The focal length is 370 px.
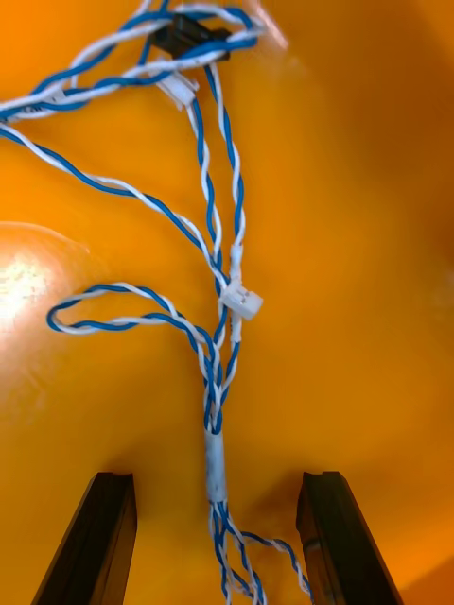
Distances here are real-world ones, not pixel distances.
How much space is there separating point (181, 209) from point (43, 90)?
0.107 ft

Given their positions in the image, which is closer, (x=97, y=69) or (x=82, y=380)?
(x=97, y=69)

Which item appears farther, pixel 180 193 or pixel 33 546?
pixel 33 546

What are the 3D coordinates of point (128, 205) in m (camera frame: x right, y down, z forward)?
(-0.020, -0.021, 0.081)

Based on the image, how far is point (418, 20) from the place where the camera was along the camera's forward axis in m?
0.075

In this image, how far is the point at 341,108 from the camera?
0.079 m

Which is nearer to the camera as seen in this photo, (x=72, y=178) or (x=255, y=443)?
(x=72, y=178)

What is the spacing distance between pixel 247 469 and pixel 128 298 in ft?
0.188

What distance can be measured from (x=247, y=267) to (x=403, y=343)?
46 mm

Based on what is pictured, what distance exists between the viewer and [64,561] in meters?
0.073

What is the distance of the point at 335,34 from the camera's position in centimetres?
7.5

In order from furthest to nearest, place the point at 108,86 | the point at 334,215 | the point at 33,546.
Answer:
the point at 33,546, the point at 334,215, the point at 108,86

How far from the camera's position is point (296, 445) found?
0.102 metres

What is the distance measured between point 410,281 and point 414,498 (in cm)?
6.8

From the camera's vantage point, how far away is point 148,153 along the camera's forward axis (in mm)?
77

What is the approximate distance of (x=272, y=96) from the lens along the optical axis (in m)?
0.077

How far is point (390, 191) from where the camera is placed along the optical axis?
8.4 cm

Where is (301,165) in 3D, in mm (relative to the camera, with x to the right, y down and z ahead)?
(18, -30, 81)

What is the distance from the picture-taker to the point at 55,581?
70mm

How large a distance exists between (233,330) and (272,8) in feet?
0.217

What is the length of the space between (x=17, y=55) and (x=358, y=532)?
12.1 cm

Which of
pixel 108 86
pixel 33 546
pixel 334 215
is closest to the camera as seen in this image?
pixel 108 86

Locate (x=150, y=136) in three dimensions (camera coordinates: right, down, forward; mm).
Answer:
(-14, -34, 77)
